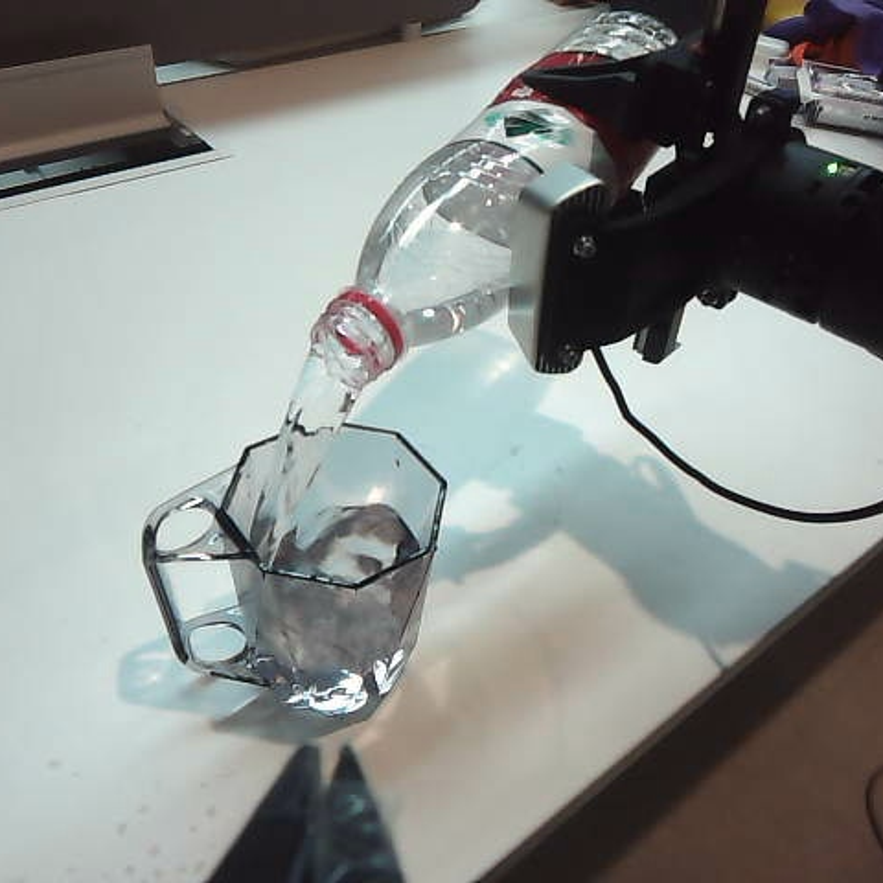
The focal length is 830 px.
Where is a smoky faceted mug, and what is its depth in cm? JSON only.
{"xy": [321, 626], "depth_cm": 29.6}
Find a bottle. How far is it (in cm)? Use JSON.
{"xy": [435, 258], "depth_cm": 29.6}
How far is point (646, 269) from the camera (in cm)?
29.9
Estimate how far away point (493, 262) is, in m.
0.301
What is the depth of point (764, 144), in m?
0.301
